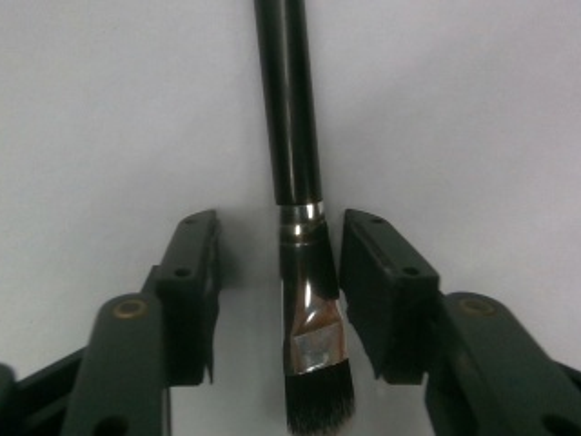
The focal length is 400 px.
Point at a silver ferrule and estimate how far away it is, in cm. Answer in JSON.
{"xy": [315, 324], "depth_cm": 8.8}
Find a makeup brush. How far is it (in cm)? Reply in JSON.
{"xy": [316, 367], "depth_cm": 8.9}
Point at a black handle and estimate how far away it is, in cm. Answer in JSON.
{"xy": [282, 31], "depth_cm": 7.8}
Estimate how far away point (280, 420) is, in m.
0.116
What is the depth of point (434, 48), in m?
0.098
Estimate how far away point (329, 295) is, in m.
0.088
